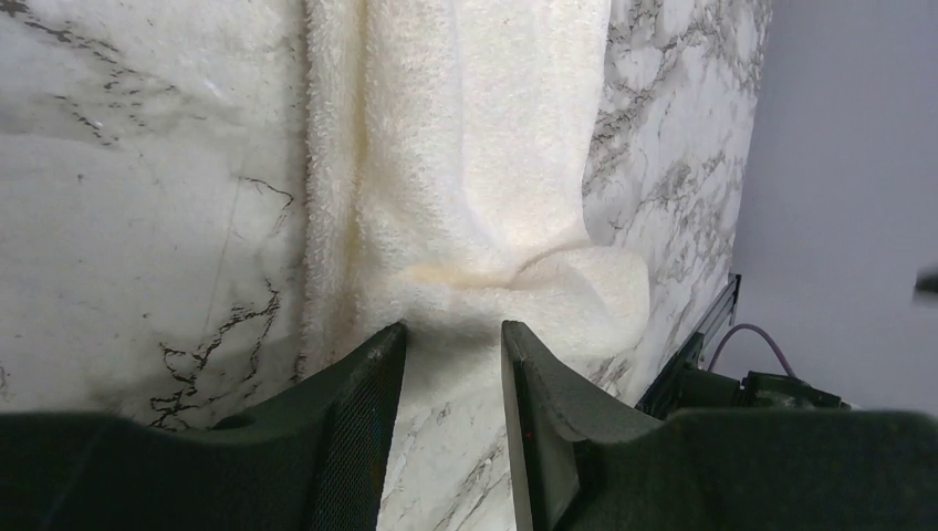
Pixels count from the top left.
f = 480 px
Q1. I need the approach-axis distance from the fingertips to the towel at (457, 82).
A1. around 5.1 centimetres

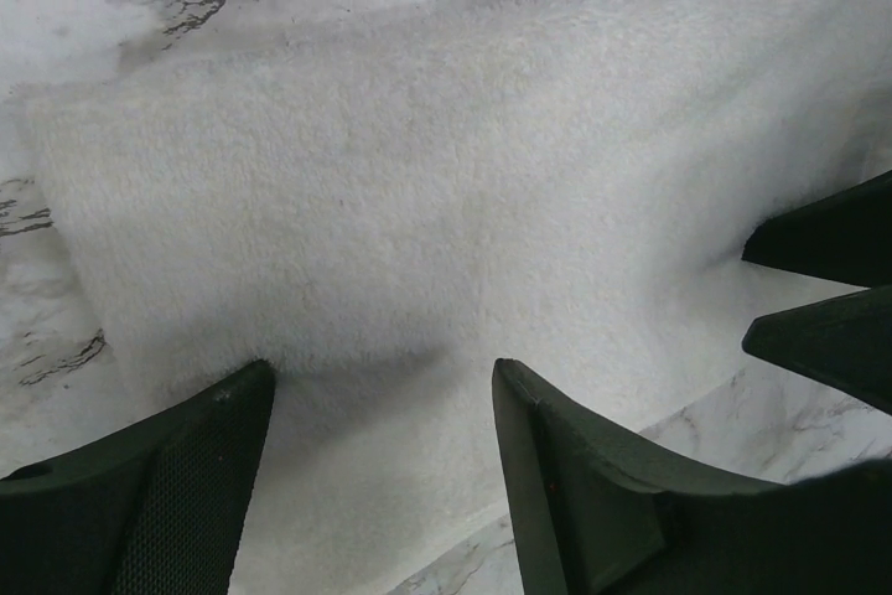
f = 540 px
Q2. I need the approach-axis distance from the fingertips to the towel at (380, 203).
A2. around 3.6 centimetres

